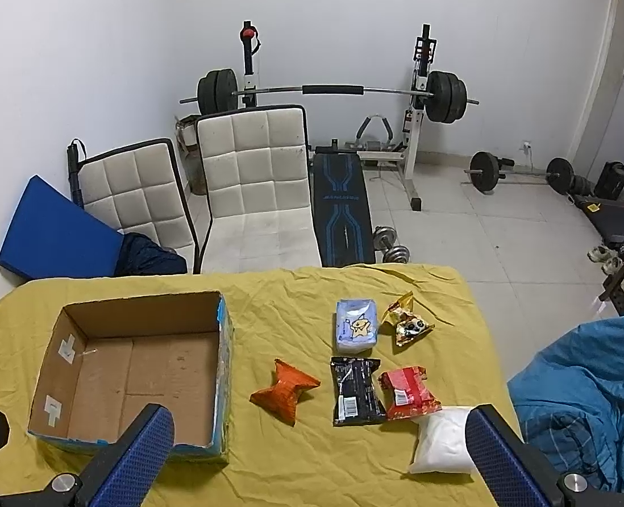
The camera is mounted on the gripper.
### Measure how far the red packet located at (407, 394) and point (374, 248) are from each other. Report lengths in millimetres.
1289 millimetres

### Along the viewing direction, how far away is the yellow packet located at (406, 320)? Report lengths in millimetres.
587 millimetres

### Does the camera see the light blue pack located at (356, 326) at a greater distance than the orange packet located at (285, 390)?
Yes

### Distance from camera to the red packet located at (407, 394): does it exceed 900 millimetres?
No

### Looking at this photo, is point (364, 146) farther from the camera than point (138, 200)?
Yes

### Estimate the camera's range to the black packet located at (356, 390). Report lengths in millimetres.
518 millimetres

### From where this photo was taken, how far away is the white bag located at (441, 441)? Report lengths in millimetres.
414 millimetres

### Distance of the empty cardboard box located at (134, 376) from the lens? Report lengths in millimetres.
544 millimetres

